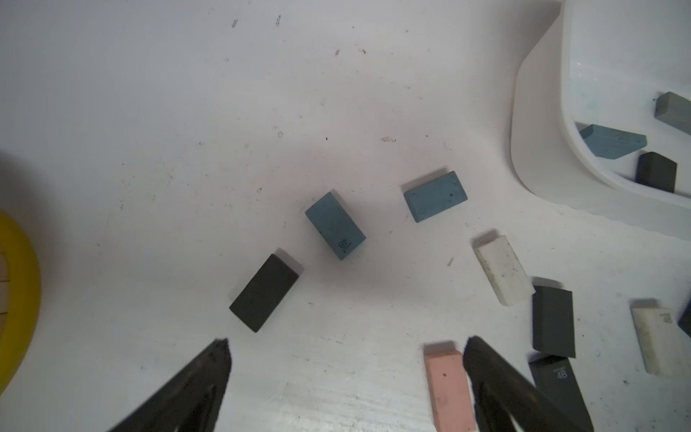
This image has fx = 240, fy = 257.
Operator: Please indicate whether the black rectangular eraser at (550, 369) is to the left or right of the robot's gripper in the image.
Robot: right
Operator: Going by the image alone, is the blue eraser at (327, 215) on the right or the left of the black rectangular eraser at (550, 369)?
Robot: left
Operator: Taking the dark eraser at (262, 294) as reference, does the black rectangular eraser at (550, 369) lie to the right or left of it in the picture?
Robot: right
